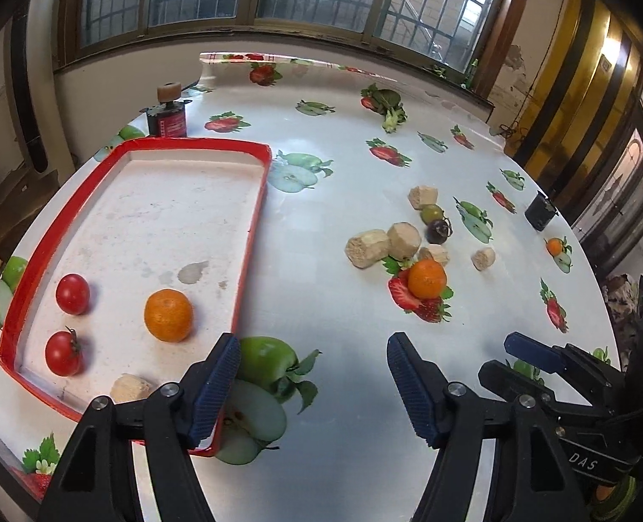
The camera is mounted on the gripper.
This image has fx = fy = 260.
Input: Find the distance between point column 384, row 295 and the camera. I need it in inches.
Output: Looks like 8.7 in.
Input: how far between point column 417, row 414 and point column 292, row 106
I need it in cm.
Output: approx 53.5 cm
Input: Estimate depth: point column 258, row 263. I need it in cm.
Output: Roughly 21.3 cm.
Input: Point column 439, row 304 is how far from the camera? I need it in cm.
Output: That's 22.9 cm.
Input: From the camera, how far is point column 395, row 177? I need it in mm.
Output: That's 351 mm.
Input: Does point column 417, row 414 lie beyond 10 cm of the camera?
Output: Nope.
